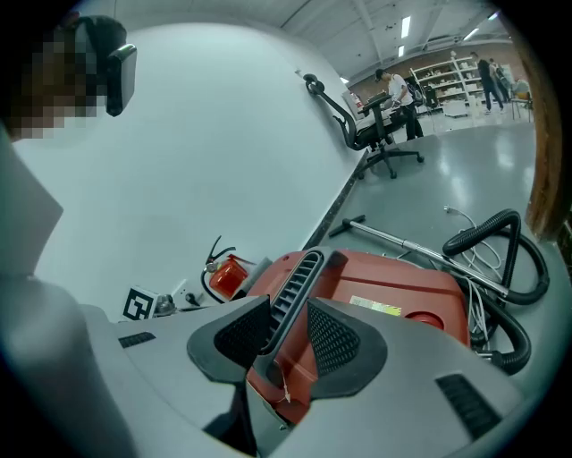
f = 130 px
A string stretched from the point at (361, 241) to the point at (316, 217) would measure 32.3 cm.
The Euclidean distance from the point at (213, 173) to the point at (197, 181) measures 7.1 cm.
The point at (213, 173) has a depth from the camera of 50.0 cm.
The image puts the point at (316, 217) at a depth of 88.3 cm.
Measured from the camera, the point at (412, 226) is 54.0 cm away.
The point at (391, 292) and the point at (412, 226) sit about 68.2 cm from each other.
